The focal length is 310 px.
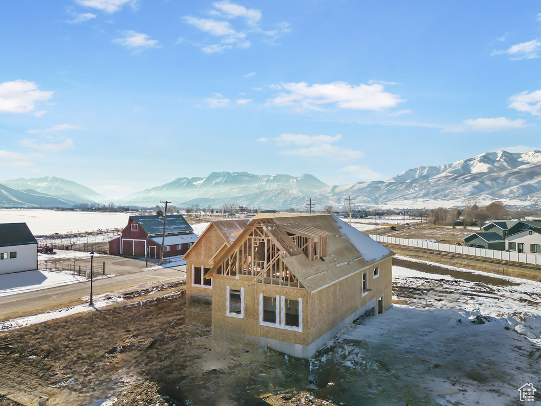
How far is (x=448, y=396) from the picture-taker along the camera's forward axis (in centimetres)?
1362

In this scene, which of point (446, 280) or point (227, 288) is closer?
point (227, 288)

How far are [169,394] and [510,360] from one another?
18107 millimetres

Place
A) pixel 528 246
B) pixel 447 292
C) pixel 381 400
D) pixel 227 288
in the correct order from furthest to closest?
pixel 528 246, pixel 447 292, pixel 227 288, pixel 381 400

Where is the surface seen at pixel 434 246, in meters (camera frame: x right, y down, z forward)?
(32.80, 8.72, 61.97)

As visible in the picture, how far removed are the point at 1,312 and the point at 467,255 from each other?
209ft

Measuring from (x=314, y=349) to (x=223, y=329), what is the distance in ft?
19.7

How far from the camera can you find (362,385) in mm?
14680

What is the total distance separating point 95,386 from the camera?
1480 centimetres

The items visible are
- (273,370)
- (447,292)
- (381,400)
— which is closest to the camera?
(381,400)

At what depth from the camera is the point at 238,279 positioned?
757 inches

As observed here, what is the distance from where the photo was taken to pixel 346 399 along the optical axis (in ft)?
44.8

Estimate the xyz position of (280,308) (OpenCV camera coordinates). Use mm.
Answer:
(593, 6094, 17828)

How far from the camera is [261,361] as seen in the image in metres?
16.9

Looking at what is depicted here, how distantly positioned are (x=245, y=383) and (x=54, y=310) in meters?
20.3

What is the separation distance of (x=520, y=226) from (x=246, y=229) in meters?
61.5

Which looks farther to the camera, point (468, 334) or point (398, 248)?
point (398, 248)

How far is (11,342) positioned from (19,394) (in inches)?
299

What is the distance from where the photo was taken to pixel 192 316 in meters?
25.0

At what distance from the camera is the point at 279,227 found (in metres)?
19.4

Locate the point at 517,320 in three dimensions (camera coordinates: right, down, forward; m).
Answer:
(18.59, 8.85, 23.33)

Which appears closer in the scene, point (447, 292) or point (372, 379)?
point (372, 379)

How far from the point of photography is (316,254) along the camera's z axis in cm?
1978
